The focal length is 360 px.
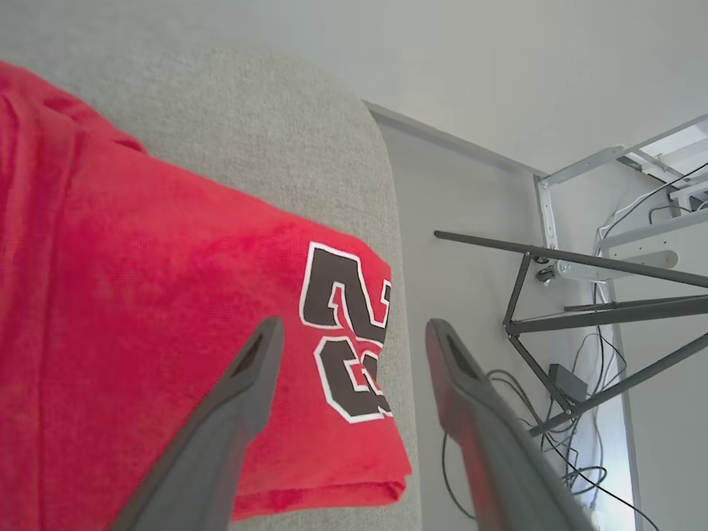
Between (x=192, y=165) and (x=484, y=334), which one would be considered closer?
(x=192, y=165)

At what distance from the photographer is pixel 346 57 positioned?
628mm

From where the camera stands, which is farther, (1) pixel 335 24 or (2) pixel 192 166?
(1) pixel 335 24

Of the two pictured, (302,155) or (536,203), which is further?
(536,203)

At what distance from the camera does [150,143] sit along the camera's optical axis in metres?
0.19

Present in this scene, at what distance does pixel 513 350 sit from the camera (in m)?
1.09

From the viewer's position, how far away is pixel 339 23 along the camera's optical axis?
1.833 ft

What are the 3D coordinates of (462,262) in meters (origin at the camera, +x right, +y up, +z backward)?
(0.317, 0.007, -1.062)

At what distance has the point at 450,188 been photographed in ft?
3.48

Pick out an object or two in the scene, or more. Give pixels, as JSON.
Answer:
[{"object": "dark tripod", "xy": [615, 296]}, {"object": "garment", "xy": [99, 296]}]

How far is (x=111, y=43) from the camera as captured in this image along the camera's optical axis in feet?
0.64

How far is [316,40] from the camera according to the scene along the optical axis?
584 millimetres

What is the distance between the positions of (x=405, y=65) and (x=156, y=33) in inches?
21.45

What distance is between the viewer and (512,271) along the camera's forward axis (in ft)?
3.81

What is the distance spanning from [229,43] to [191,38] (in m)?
0.03

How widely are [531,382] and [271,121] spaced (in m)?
1.13

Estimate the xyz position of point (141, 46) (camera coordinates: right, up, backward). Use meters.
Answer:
(-0.123, 0.127, -0.203)

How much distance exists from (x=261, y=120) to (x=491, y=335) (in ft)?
3.25
